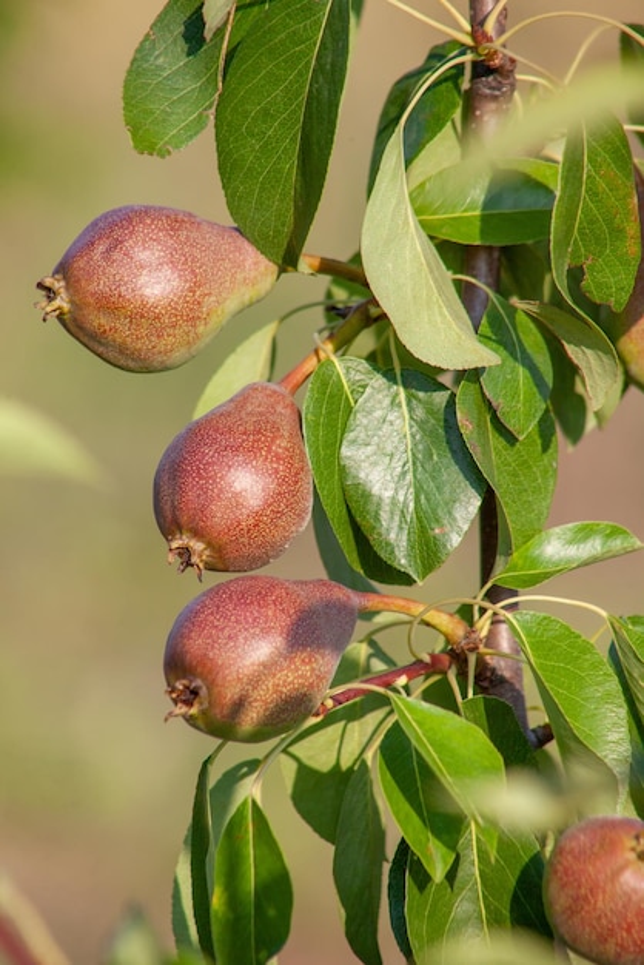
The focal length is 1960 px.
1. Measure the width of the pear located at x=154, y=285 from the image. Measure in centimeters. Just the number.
5.0
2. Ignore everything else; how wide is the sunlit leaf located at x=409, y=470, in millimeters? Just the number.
40
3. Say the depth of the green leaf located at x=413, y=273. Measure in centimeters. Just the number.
59.4
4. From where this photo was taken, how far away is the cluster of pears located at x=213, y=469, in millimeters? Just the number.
582
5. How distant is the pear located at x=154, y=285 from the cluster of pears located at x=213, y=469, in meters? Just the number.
0.062
